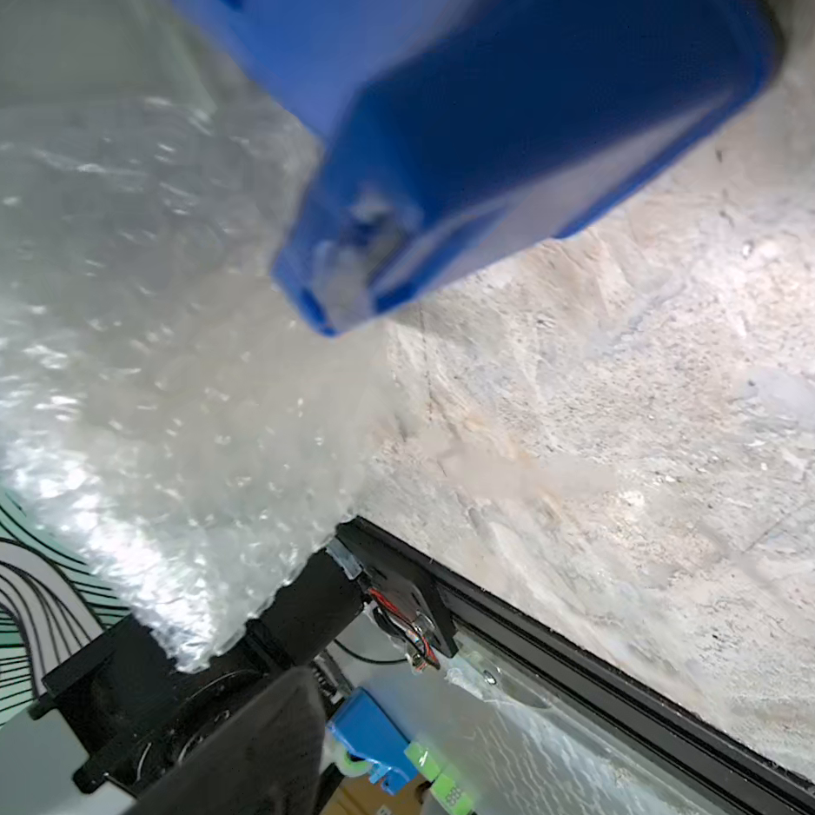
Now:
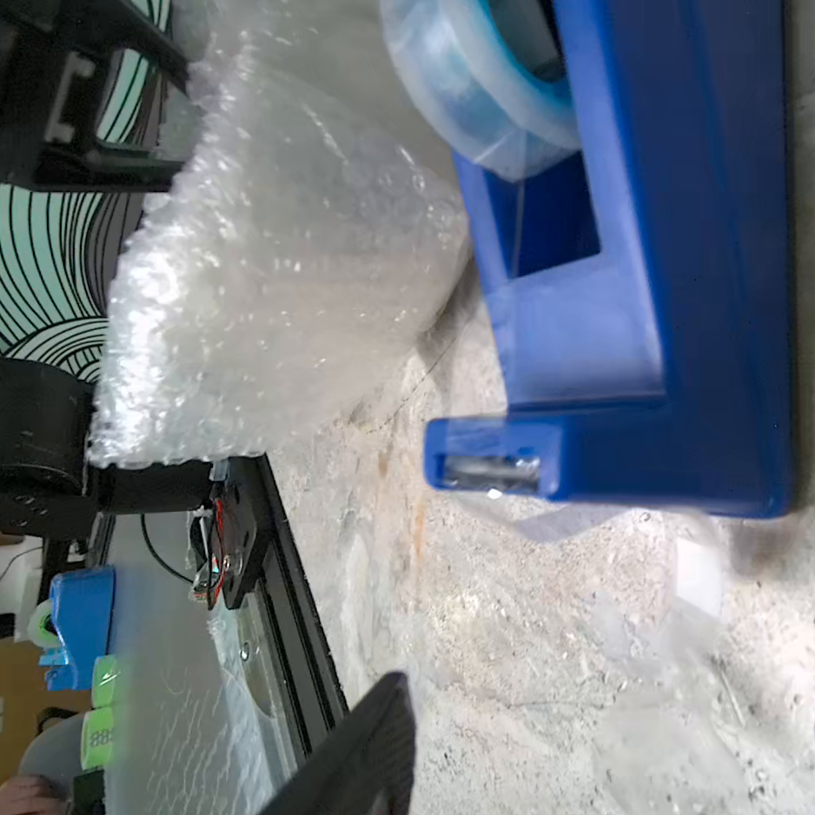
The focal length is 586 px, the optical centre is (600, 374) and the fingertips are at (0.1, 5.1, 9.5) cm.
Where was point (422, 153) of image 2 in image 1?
[170, 85]
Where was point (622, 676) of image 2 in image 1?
out of view
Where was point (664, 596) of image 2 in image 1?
out of view
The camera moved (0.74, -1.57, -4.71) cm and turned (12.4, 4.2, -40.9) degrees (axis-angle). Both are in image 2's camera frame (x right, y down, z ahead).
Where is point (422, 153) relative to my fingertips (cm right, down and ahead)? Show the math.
Match in image 1: (170, 85)
Lens distortion: small
Corrected for the turn = (170, 85) rotated by (-12.4, -4.2, 40.9) degrees = (397, 12)
Disparity in y = 12 − 153 = -141 px
Pixels from centre = 12 − 374 = -362 px
Depth = (focal length × move down − pixels from centre × move ahead) ÷ disparity = (586 × (-1.57) − (-362) × (-4.71)) ÷ (-141) = (-920.02 − 1705.02) ÷ (-141) = -2625.04 ÷ (-141) = 18.6 cm
Right of the camera ≈ -5.7 cm
Down from the camera ≈ -6.6 cm
Offset = (right, down, depth) − fingertips = (-5.7, -6.6, 18.6) − (0.1, 5.1, 9.5) = (-5.8, -11.7, 9.1) cm
Would closing now pinch that exact spot? no
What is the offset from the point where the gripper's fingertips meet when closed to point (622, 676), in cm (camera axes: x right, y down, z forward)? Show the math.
Match in image 1: out of view, so can't triangulate
Depth by eye ≈ 15.9 cm
Right of the camera ≈ 0.6 cm
Down from the camera ≈ 7.7 cm
Offset = (right, down, depth) − fingertips = (0.6, 7.7, 15.9) − (0.1, 5.1, 9.5) = (0.5, 2.6, 6.4) cm
Would closing now pinch that exact spot? no
